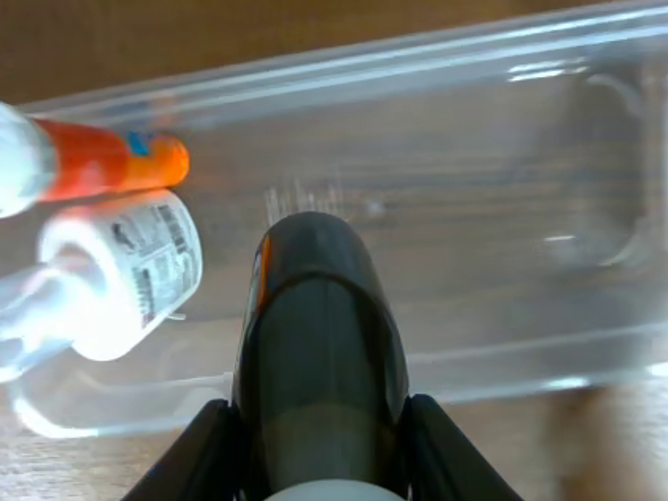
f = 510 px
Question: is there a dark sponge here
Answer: No

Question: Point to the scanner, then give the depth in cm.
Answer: No scanner in view

Question: Check whether the camera can see a dark cylindrical bottle.
Answer: Yes

Question: Which one is more in the foreground, the orange tube or the surface at <571, 350>?
Answer: The orange tube

Question: I want to know how far the surface at <490, 400> is from the surface at <523, 73>.
Answer: Approx. 18.6 cm

Question: depth of the surface at <68, 216>
Answer: Approx. 19.3 cm

